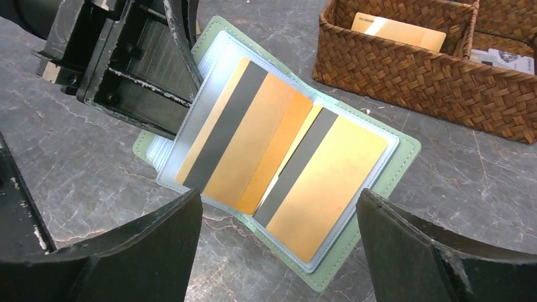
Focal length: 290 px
what's the forward distance to the basket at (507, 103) from the fingertips along the tool axis
Use mm. Answer in JSON.
=> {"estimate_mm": 139}
Is the basket positioned to the left or right of the gripper in this frame? Answer in JSON.
=> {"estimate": "right"}
